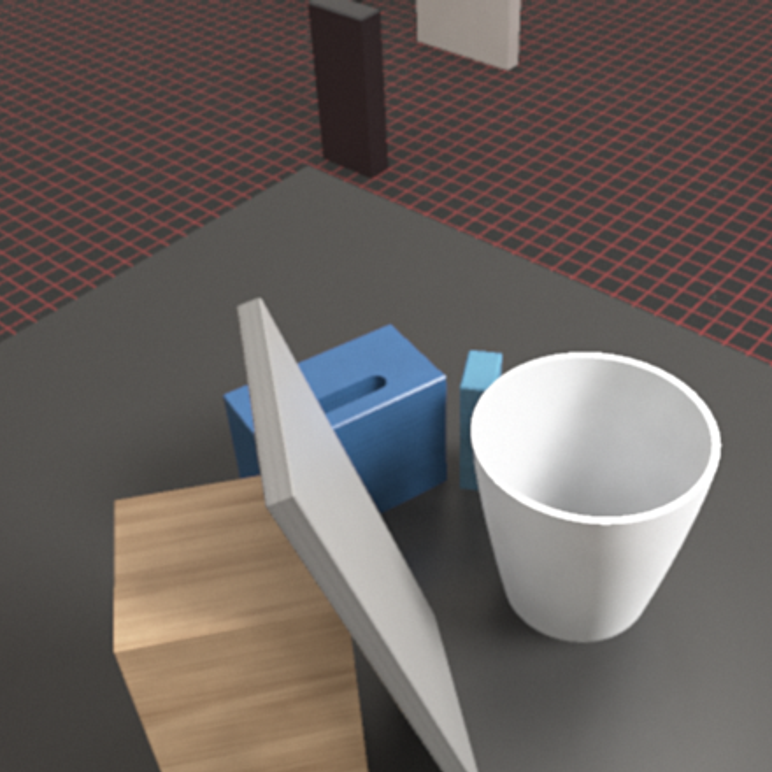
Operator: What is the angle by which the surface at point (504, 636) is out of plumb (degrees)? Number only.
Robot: 90
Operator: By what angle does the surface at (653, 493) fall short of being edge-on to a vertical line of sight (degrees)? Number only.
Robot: 10
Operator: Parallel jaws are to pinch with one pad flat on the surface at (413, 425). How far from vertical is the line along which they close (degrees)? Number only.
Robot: 90
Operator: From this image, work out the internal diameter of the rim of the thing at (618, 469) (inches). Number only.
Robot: 3.5
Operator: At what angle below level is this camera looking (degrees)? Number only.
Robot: 41
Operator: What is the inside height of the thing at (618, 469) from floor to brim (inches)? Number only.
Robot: 3.4
